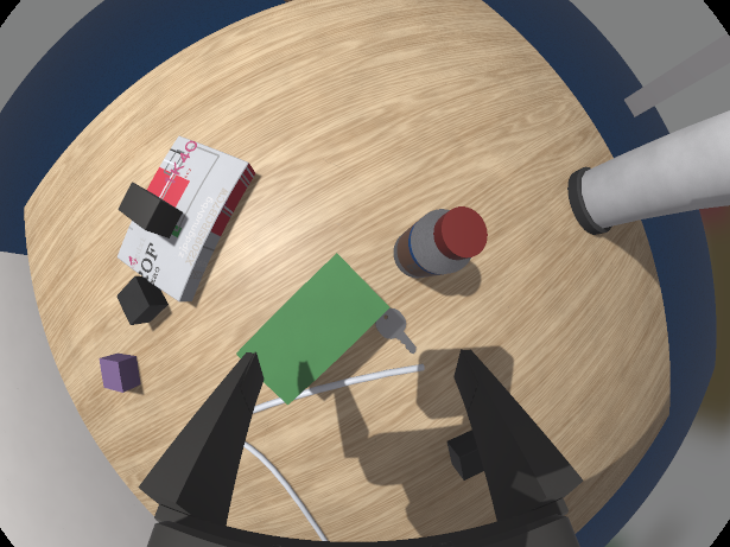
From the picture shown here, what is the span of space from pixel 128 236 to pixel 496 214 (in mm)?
364

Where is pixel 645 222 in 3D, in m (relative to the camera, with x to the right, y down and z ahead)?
(2.143, -0.401, 1.281)

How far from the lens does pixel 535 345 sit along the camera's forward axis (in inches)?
9.89

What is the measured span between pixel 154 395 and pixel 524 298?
0.399 meters

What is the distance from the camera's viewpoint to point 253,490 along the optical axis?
208 mm

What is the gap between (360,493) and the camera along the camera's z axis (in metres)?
0.221

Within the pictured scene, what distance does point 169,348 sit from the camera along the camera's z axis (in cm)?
21.0

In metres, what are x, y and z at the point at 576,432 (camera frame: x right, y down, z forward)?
(0.295, 0.219, 0.254)

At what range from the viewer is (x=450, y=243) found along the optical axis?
5.73 inches

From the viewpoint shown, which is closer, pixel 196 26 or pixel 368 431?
pixel 368 431

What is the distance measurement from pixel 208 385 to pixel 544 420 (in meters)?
0.374

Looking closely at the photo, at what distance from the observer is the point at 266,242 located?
0.228m

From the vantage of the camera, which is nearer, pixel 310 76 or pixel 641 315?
pixel 310 76

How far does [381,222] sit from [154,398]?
0.292m

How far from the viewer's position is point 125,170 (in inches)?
8.39

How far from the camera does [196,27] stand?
1003 mm
